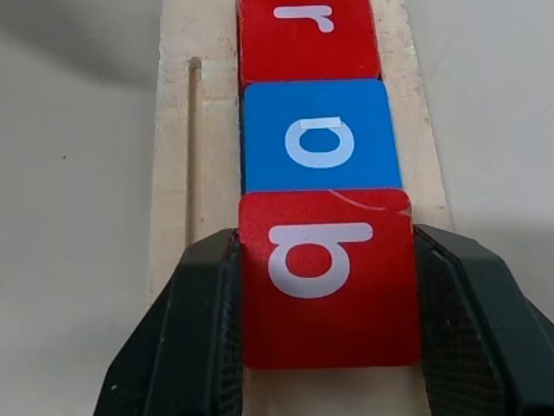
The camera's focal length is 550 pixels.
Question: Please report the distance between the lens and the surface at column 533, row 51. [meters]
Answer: 0.136 m

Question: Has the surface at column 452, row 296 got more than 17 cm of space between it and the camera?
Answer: no

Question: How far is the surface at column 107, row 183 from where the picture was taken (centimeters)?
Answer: 11.9 cm

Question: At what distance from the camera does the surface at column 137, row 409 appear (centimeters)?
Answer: 6.1 cm

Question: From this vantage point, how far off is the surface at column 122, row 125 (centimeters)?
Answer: 12.6 cm

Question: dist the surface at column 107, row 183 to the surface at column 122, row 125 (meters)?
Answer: 0.015 m

